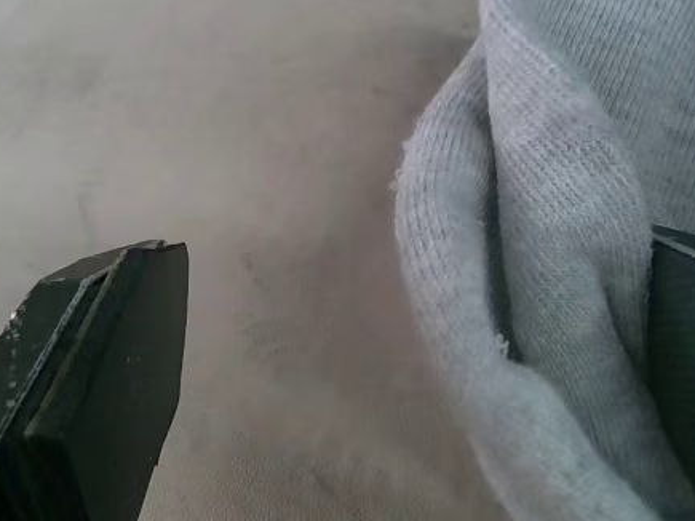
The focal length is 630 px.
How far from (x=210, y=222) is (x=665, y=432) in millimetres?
92

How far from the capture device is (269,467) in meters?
0.108

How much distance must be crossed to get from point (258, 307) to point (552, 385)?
61mm

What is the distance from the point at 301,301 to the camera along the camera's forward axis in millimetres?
123

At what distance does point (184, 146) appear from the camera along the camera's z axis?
14.5cm

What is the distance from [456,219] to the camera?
3.50 inches

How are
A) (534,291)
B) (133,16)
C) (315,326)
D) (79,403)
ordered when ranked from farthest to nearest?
(133,16)
(315,326)
(534,291)
(79,403)

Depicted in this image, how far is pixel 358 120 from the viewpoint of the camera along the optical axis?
0.144m

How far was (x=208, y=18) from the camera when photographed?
6.56 inches

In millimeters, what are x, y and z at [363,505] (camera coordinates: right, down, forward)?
(3, 40, 105)

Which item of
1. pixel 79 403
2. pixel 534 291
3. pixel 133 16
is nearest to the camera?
pixel 79 403

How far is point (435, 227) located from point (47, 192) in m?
0.097

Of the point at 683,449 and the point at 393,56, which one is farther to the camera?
the point at 393,56

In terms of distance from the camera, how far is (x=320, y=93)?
0.489ft

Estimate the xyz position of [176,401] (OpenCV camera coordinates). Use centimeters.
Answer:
(-2.5, 2.1, 9.5)

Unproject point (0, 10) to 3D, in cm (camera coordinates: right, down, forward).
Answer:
(-10.2, -7.3, 17.7)

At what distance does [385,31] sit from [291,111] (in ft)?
0.114

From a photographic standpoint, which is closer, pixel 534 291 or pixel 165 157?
pixel 534 291

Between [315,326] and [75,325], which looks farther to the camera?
[315,326]

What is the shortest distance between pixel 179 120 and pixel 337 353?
0.234 ft

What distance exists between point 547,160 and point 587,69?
32 mm

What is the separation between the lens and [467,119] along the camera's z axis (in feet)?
0.317

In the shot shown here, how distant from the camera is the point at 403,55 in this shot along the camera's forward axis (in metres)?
0.153
